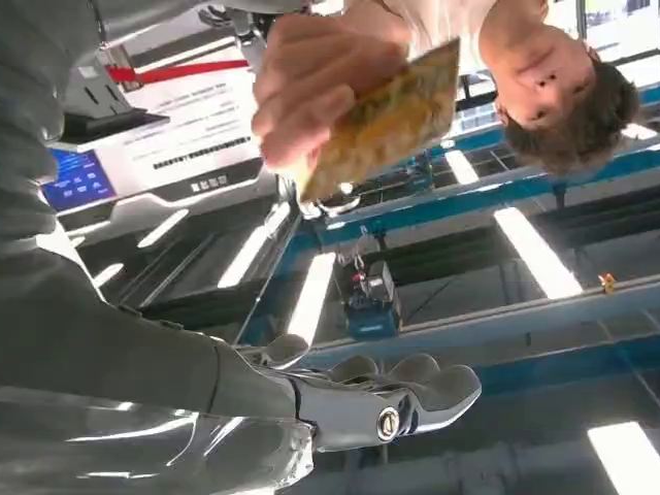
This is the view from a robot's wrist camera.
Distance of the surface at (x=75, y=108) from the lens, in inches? 49.7 inches.
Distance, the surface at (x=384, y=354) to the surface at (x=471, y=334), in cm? 52.4 centimeters.
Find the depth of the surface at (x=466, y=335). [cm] 246.1 centimeters.
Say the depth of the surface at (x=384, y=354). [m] 2.626 meters.
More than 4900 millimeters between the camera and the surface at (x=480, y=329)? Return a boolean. False
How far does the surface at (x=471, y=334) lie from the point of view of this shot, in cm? 245.2 centimeters.
